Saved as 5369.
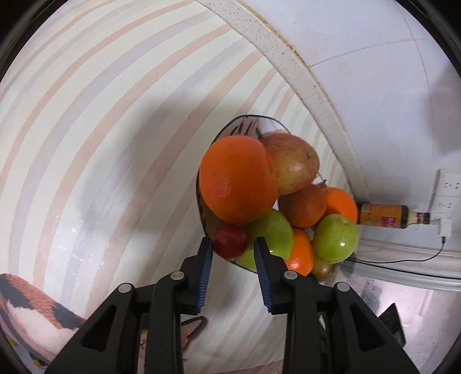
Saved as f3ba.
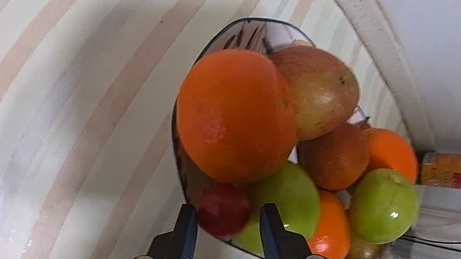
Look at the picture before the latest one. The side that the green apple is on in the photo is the right.
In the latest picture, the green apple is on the right.
